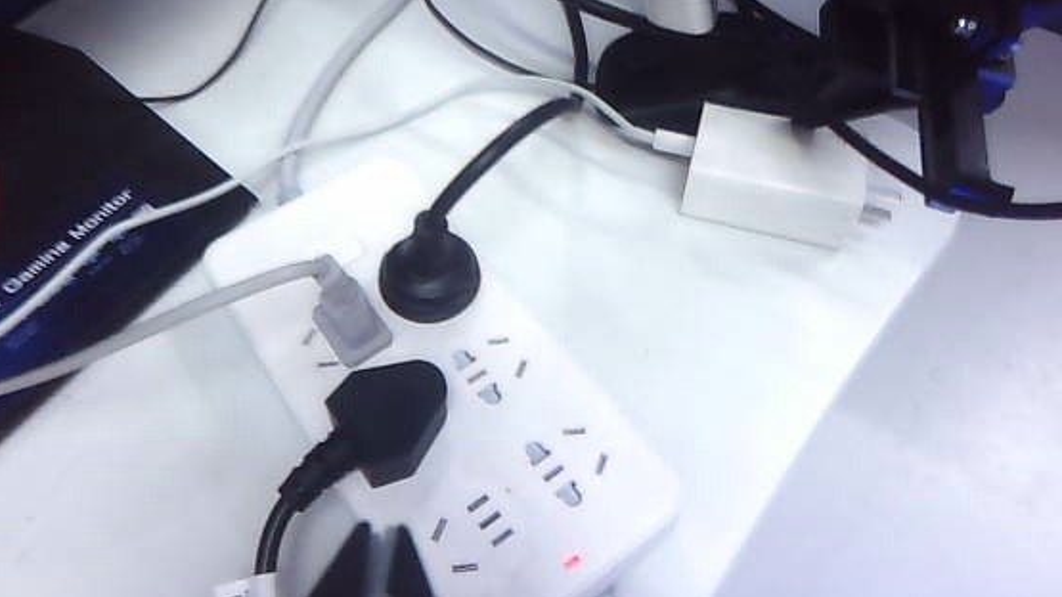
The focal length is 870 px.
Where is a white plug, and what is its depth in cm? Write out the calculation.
Position in the image: (766, 175)
Opposite edges: (691, 157), (866, 195)
Size in the image = sqrt((866 - 691)^2 + (195 - 157)^2) = 179 px
Real size: about 6.9 cm
Distance from the camera = focal length * real size / size in the image = 870 * 6.9 / 179 = 33.5 cm
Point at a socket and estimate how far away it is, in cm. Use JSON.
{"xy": [536, 494], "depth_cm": 27.6}
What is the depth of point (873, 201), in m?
0.375
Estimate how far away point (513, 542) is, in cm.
26.8
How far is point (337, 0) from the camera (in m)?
0.492
